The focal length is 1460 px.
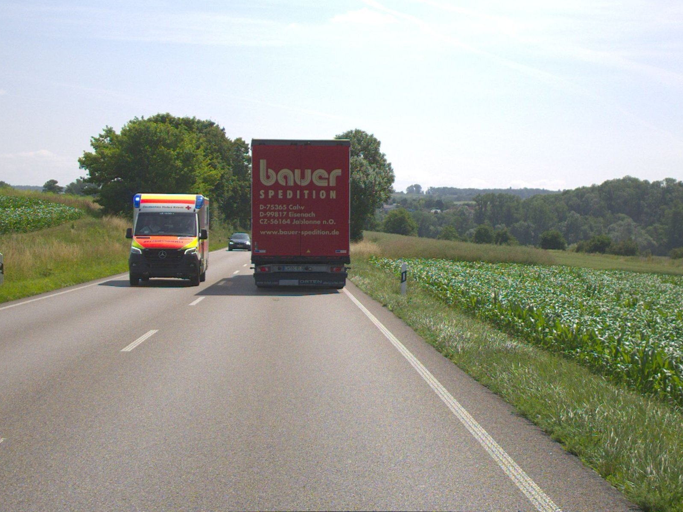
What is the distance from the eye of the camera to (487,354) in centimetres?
1709

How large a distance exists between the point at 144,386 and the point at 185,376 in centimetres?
101

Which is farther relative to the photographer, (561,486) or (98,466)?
(98,466)

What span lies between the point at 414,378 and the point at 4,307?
15.2 metres

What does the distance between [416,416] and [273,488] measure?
3.57 m

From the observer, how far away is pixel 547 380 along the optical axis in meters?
13.0

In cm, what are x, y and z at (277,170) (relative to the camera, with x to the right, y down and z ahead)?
(-162, -216, 3692)

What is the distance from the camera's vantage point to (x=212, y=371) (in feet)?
52.3

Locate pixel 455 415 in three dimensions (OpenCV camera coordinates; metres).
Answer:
(0.95, 1.33, 12.22)

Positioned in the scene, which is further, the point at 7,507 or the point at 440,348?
the point at 440,348

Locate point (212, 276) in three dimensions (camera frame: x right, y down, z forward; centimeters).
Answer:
(-373, 59, 4247)

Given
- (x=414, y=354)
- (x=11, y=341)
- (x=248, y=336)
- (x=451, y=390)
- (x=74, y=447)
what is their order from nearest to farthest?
(x=74, y=447)
(x=451, y=390)
(x=414, y=354)
(x=11, y=341)
(x=248, y=336)

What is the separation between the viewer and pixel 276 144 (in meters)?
37.0

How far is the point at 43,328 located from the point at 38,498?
48.4 feet

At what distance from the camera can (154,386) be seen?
1448 cm

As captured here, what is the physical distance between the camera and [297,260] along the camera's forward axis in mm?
37034

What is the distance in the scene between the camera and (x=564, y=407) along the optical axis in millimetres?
11740

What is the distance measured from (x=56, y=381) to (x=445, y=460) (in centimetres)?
610

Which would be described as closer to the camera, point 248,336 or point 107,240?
point 248,336

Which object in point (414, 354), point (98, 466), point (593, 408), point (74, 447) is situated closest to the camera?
point (98, 466)

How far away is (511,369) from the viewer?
1490 centimetres

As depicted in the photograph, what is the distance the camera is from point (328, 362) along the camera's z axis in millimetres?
17250

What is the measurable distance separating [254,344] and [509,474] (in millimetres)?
10562
